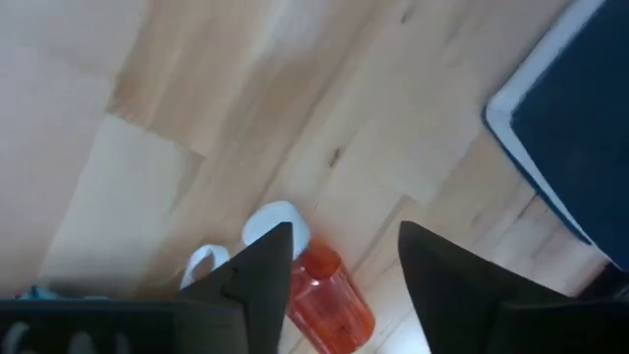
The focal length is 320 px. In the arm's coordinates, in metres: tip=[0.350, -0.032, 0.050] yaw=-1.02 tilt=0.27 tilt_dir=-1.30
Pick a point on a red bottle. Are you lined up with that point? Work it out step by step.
Red bottle: at (331, 296)
Where the gripper would land: (303, 162)
Gap right in the picture ≈ 0.010 m
Gap up in the picture ≈ -0.075 m
Picture right, in the arm's axes = (cos(yaw), sin(yaw)) = (cos(-1.02), sin(-1.02)) = (0.523, -0.852)
Picture up, in the arm's axes = (-sin(yaw), cos(yaw)) = (0.852, 0.523)
Move = gap right · picture right + gap up · picture up = 0.010 · (0.523, -0.852) + (-0.075) · (0.852, 0.523) = (-0.059, -0.048) m
Target = tip + move = (0.350, -0.032) + (-0.059, -0.048) = (0.291, -0.080) m
Distance to move = √((-0.059)² + (-0.048)²) = 0.076 m
Lined up (within 0.02 m)? 0.076 ≥ 0.02, so no
